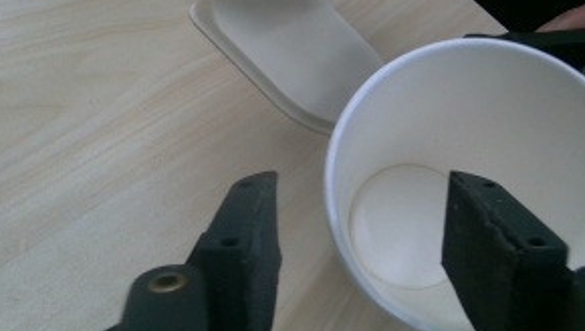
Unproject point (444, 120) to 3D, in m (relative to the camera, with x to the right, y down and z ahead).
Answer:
(0.056, -0.017, 0.157)

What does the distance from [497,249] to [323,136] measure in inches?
7.28

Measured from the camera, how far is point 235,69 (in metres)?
0.257

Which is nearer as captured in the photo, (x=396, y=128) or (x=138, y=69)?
(x=396, y=128)

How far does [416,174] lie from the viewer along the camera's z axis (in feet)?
0.582

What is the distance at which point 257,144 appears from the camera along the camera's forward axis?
23.2 cm

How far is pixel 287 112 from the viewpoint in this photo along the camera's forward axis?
0.251 metres

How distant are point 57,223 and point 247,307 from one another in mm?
126

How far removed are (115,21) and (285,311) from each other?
0.578 ft

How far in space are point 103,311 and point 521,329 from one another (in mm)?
139

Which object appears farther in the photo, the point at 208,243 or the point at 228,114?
the point at 228,114

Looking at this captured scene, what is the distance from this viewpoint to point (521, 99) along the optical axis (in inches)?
5.56

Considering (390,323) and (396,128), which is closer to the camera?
(396,128)

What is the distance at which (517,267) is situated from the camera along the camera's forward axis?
0.068m

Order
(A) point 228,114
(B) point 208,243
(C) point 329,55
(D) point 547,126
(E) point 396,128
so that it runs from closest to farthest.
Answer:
(B) point 208,243
(D) point 547,126
(E) point 396,128
(A) point 228,114
(C) point 329,55

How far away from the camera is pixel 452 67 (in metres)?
0.139

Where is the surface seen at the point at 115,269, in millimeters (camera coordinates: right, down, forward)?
(-67, 39, 168)

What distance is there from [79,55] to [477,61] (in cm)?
18.2

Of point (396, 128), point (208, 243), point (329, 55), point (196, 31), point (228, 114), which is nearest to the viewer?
point (208, 243)

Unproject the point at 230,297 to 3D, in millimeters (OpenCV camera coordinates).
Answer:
(-10, 22, 74)

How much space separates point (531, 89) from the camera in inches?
5.41

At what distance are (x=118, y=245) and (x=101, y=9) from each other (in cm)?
13.8

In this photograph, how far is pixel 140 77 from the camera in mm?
226
